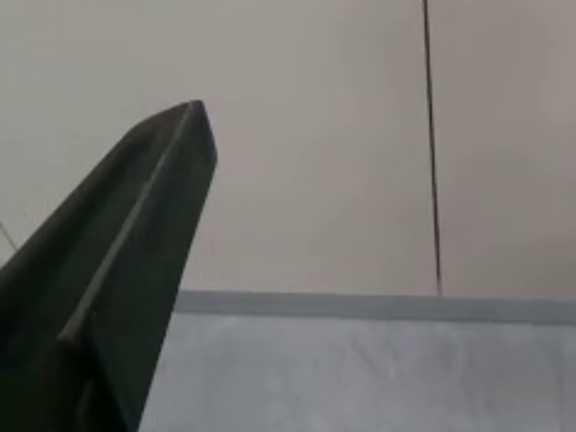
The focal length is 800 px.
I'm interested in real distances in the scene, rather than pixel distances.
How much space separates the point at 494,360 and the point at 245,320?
27.3 cm

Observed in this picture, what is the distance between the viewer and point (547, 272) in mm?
706

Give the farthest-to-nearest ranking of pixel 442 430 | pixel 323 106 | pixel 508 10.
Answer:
1. pixel 442 430
2. pixel 323 106
3. pixel 508 10

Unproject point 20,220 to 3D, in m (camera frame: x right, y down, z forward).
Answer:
(-0.232, 0.002, 0.773)

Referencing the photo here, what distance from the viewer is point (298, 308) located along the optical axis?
88.9 cm

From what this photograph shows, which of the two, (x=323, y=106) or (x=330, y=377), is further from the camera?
(x=330, y=377)

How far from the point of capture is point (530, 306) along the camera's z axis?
82.0cm

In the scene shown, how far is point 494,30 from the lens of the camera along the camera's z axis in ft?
1.74

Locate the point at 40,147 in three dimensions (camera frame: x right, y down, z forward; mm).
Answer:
(-196, -57, 696)

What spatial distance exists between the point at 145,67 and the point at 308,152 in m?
0.14

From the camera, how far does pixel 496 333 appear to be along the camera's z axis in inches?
33.07

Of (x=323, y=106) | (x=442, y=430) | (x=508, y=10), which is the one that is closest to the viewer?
(x=508, y=10)

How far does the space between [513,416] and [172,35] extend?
481 mm

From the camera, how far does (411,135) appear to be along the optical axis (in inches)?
24.24

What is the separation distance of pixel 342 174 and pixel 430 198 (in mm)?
76

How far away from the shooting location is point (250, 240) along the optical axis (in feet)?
2.43

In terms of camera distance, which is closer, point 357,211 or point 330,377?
point 357,211

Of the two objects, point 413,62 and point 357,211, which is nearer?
point 413,62

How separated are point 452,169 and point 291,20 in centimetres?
17.9

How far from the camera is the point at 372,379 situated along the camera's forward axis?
2.724 feet

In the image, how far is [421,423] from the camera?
0.79 m

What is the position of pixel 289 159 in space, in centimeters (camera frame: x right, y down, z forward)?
(0.2, -4.6, 65.9)

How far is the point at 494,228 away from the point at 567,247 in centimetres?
7.0
